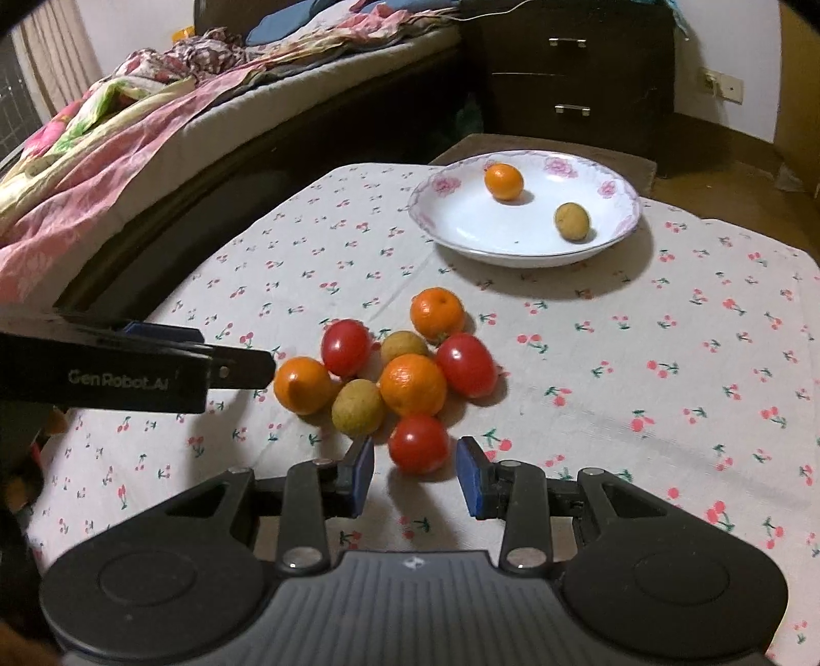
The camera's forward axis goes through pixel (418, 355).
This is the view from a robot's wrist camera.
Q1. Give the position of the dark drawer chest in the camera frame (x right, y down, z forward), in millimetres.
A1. 387, -734, 721

